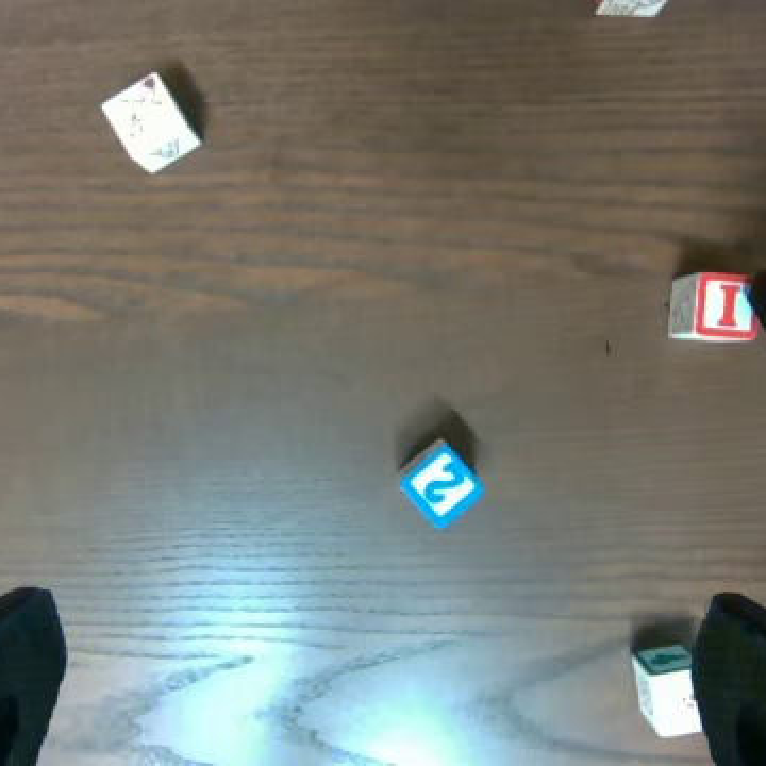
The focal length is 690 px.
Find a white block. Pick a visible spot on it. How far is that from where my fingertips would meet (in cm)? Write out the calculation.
Where the fingertips would meet: pixel (364, 628), depth: about 9.5 cm
White block: pixel (160, 139), depth: about 32.2 cm
Ahead = object depth - fingertip depth = 32.2 - 9.5 = 22.7 cm
Right of the fingertips: about -9.8 cm
Down from the fingertips: about -14.8 cm
Total distance = sqrt(ahead^2 + right^2 + down^2) = sqrt(22.7^2 + (-9.8)^2 + (-14.8)^2) = 28.8 cm
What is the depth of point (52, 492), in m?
0.356
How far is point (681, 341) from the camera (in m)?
0.353
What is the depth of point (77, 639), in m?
0.359
